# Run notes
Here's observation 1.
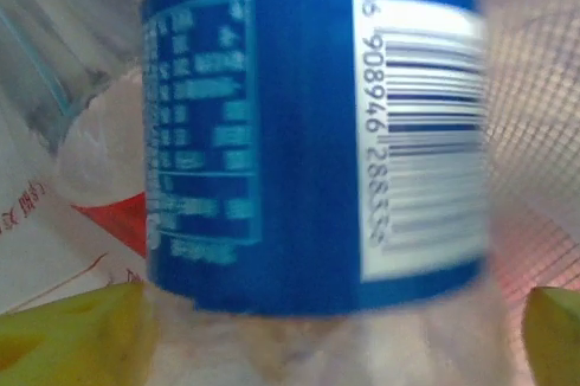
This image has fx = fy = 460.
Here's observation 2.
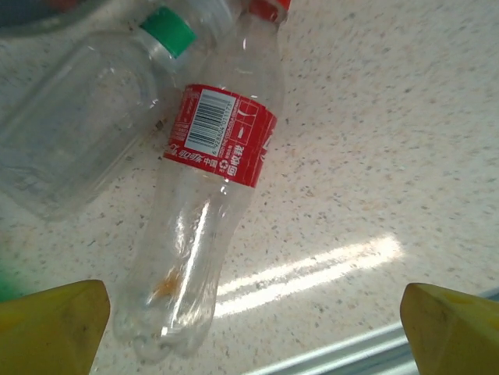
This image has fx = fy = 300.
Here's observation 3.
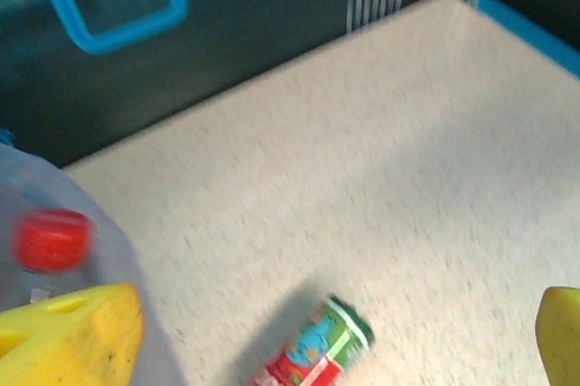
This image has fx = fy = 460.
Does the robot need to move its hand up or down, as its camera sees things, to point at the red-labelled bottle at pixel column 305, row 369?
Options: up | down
down
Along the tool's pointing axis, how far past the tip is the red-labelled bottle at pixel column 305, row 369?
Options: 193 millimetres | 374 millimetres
193 millimetres
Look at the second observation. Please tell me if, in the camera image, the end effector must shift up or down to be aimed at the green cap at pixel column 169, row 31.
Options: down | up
up
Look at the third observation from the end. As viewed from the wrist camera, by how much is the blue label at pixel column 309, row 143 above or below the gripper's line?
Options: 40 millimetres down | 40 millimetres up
40 millimetres up
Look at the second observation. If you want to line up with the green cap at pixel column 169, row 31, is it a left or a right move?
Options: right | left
left
